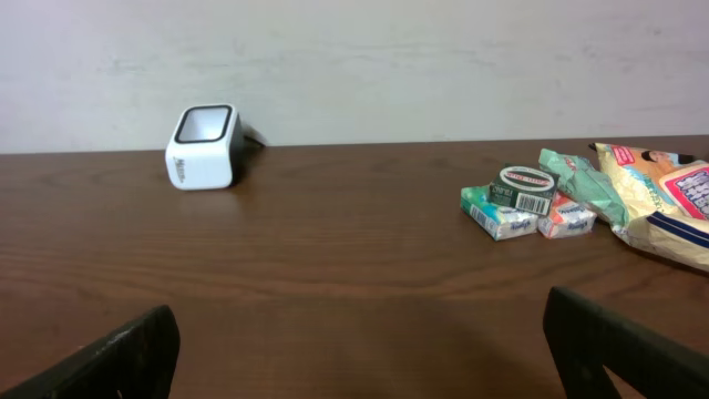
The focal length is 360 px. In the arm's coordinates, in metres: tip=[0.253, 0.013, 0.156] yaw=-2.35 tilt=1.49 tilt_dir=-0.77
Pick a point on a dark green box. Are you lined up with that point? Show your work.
Dark green box: pixel (523, 186)
Spot straight below the gripper: below the image
Gap right in the image ~ 0.175 m
Gap up in the image ~ 0.268 m
Image right, in the arm's axes = (cos(yaw), sin(yaw)) = (cos(-2.35), sin(-2.35)) = (-0.703, -0.711)
Image up, in the arm's axes = (-sin(yaw), cos(yaw)) = (0.711, -0.703)
Move = gap right * image right + gap up * image up = 0.175 * (-0.703, -0.711) + 0.268 * (0.711, -0.703) = (0.068, -0.313) m
New position = tip + move = (0.253, 0.013) + (0.068, -0.313) = (0.321, -0.300) m
Length of the move = sqrt(0.068**2 + (-0.313)**2) = 0.320 m
Lined up (within 0.02 m)? 0.320 >= 0.02, so no
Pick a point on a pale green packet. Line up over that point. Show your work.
Pale green packet: pixel (584, 183)
Spot straight below the gripper: below the image
Gap right in the image ~ 0.251 m
Gap up in the image ~ 0.289 m
Image right, in the arm's axes = (cos(yaw), sin(yaw)) = (cos(-2.35), sin(-2.35)) = (-0.703, -0.711)
Image up, in the arm's axes = (-sin(yaw), cos(yaw)) = (0.711, -0.703)
Move = gap right * image right + gap up * image up = 0.251 * (-0.703, -0.711) + 0.289 * (0.711, -0.703) = (0.029, -0.382) m
New position = tip + move = (0.253, 0.013) + (0.029, -0.382) = (0.282, -0.369) m
Length of the move = sqrt(0.029**2 + (-0.382)**2) = 0.383 m
Lined up already (within 0.02 m)? 0.383 >= 0.02, so no
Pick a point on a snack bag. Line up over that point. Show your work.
Snack bag: pixel (636, 166)
Spot straight below the gripper: below the image
Gap right in the image ~ 0.314 m
Gap up in the image ~ 0.304 m
Image right, in the arm's axes = (cos(yaw), sin(yaw)) = (cos(-2.35), sin(-2.35)) = (-0.703, -0.711)
Image up, in the arm's axes = (-sin(yaw), cos(yaw)) = (0.711, -0.703)
Move = gap right * image right + gap up * image up = 0.314 * (-0.703, -0.711) + 0.304 * (0.711, -0.703) = (-0.005, -0.437) m
New position = tip + move = (0.253, 0.013) + (-0.005, -0.437) = (0.248, -0.424) m
Length of the move = sqrt((-0.005)**2 + (-0.437)**2) = 0.437 m
Lined up already (within 0.02 m)? 0.437 >= 0.02, so no
